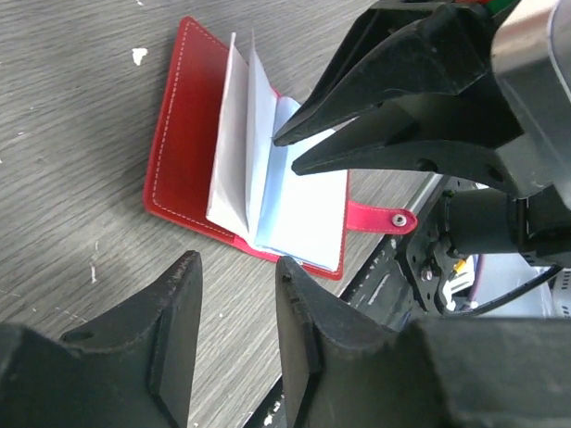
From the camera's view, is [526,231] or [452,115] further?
[526,231]

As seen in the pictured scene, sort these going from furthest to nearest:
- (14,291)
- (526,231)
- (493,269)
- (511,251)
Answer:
(493,269) > (511,251) > (526,231) > (14,291)

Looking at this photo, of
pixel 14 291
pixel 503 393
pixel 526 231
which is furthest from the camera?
pixel 526 231

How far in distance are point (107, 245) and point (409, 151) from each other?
5.16 inches

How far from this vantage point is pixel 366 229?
0.972 ft

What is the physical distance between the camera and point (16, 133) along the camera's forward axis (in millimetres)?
142

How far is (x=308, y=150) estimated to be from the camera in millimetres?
220

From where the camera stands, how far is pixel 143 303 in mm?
91

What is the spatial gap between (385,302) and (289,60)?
0.200 meters

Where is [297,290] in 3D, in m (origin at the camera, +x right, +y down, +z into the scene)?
(0.003, 0.020, 0.104)

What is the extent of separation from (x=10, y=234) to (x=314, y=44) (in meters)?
0.240

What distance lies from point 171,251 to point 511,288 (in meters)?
0.533

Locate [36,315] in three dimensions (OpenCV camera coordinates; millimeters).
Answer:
(-94, 39, 142)

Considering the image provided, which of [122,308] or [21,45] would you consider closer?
[122,308]

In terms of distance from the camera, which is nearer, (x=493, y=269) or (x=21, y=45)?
(x=21, y=45)

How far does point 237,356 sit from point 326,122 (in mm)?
129

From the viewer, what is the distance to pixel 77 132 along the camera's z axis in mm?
160

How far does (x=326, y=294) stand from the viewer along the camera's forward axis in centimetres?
10.4

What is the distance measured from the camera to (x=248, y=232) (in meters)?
0.208

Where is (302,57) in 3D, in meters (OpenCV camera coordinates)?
(0.011, -0.109, 0.283)

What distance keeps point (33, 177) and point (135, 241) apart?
1.96 inches

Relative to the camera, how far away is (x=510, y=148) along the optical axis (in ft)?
0.412

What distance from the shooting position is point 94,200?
0.163 m
